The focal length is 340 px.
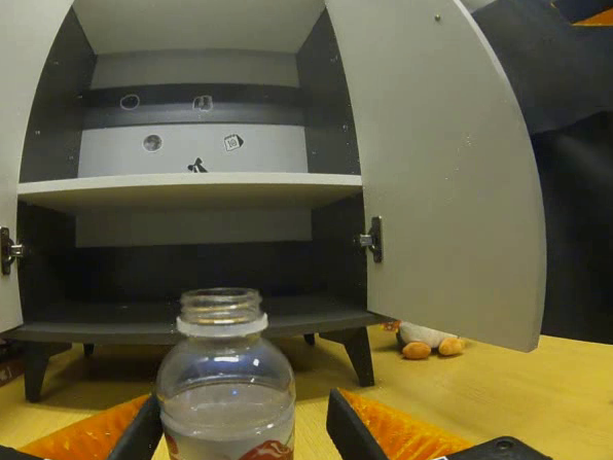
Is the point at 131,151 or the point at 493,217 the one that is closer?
the point at 493,217

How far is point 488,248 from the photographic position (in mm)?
244

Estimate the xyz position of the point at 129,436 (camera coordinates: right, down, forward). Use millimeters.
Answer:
(-60, 85, 83)

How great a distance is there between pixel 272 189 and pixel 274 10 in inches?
17.89

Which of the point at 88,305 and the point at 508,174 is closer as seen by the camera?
the point at 508,174

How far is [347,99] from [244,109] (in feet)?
0.90

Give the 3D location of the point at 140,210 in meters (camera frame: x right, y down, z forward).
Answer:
(-0.278, -0.041, 0.504)

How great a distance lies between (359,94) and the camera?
1.383 ft

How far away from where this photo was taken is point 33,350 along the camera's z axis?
0.27 m

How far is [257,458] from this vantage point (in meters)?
0.10

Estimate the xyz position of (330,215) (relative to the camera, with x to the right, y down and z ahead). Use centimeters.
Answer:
(4.1, -2.7, 55.1)

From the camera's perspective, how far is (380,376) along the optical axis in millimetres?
460

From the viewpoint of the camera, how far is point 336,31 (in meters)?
0.45

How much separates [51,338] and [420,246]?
43.1cm

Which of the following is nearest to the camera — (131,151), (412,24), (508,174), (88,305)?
(508,174)

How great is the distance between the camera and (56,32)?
304 millimetres

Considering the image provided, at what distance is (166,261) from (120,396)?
29.1cm

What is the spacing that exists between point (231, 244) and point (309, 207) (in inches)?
6.49

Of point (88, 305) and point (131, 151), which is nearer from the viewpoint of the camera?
point (88, 305)

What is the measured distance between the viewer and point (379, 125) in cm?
38.3

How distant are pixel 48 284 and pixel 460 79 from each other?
58.7cm

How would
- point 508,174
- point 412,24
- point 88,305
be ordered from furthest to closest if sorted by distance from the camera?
point 88,305
point 412,24
point 508,174

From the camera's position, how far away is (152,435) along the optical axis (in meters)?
0.10
